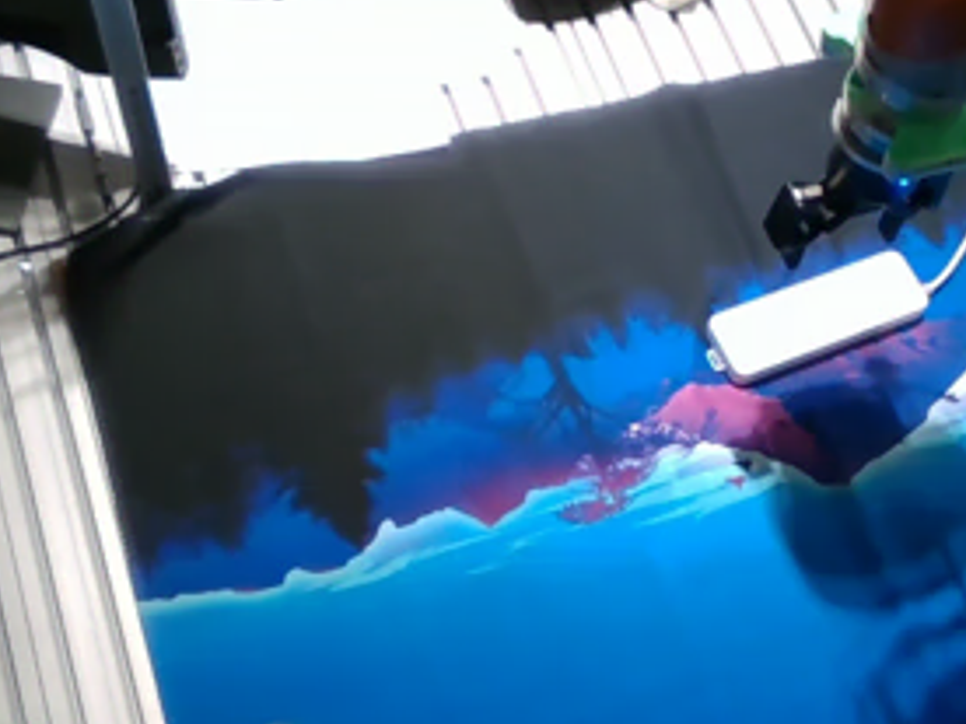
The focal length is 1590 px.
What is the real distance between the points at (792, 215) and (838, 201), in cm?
3.9
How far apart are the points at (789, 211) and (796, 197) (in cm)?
1.6
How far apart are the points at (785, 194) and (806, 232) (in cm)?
4.5
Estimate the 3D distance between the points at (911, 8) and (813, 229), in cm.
28.3
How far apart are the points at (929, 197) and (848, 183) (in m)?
0.112
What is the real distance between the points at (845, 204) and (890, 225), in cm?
9.5
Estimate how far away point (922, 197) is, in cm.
130.9
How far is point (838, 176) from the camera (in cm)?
122.4
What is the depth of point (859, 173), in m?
1.201
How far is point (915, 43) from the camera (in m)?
1.042
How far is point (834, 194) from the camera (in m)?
1.239
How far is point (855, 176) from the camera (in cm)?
120.7
